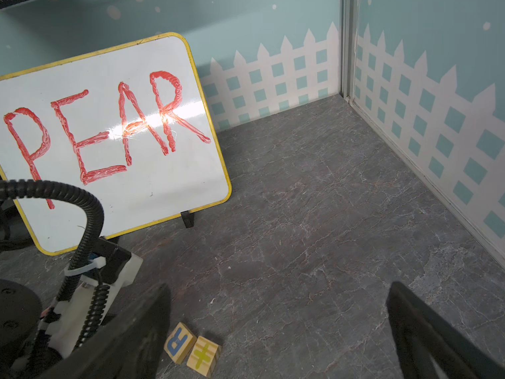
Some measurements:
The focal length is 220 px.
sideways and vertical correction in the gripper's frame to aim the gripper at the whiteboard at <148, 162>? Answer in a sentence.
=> The in-plane displacement from the gripper axis to the whiteboard at <148, 162> amounts to 23.5 centimeters left and 7.2 centimeters down.
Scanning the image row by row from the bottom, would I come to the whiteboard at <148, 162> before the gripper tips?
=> No.
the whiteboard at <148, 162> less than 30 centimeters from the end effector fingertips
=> no
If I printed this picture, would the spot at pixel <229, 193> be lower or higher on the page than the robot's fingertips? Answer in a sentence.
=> In the picture, the spot at pixel <229, 193> appears higher than the robot's fingertips.
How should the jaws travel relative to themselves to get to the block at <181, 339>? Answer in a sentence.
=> You'd move 12.7 centimeters left, 21.9 centimeters down and 10.4 centimeters forward.
